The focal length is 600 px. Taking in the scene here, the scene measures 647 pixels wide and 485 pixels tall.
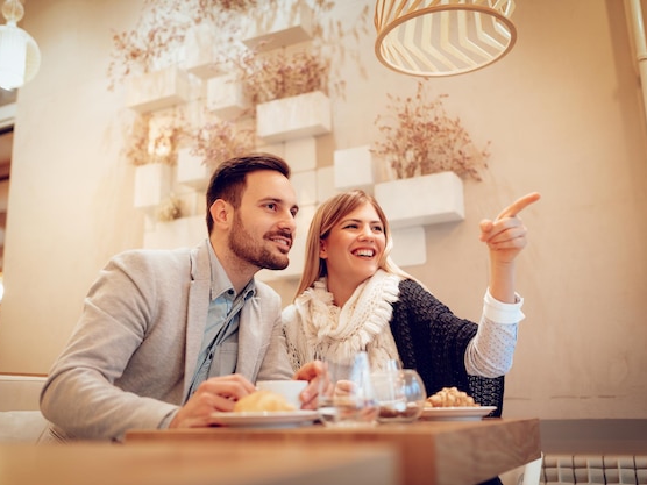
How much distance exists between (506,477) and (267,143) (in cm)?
232

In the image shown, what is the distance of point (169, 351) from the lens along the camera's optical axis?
151cm

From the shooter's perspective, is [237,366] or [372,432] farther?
[237,366]

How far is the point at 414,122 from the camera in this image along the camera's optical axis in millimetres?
2979

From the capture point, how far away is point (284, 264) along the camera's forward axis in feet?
6.01

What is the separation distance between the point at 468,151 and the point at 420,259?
57cm

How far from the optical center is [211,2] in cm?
374

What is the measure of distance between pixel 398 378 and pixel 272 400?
0.68ft

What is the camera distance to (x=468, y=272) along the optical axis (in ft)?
9.13

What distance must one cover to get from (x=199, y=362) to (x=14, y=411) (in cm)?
86

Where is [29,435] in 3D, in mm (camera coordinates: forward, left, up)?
(1830, 912, -599)

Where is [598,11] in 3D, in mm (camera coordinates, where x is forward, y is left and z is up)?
(2721, -1243, 1046)

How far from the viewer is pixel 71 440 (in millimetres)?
1421

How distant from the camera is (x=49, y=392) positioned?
4.06 feet

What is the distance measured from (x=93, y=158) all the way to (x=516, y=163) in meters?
2.88

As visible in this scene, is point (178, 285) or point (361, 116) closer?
point (178, 285)

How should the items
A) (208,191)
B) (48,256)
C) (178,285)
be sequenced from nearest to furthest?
1. (178,285)
2. (208,191)
3. (48,256)

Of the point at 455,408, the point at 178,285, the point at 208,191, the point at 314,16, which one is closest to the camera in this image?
the point at 455,408

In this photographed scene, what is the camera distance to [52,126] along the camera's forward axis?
440cm

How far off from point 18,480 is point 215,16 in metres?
3.73

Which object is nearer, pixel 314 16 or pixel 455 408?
pixel 455 408

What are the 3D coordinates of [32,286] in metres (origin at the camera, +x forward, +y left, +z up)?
(4.14, 2.05, -0.31)

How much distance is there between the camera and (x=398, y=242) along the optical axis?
116 inches
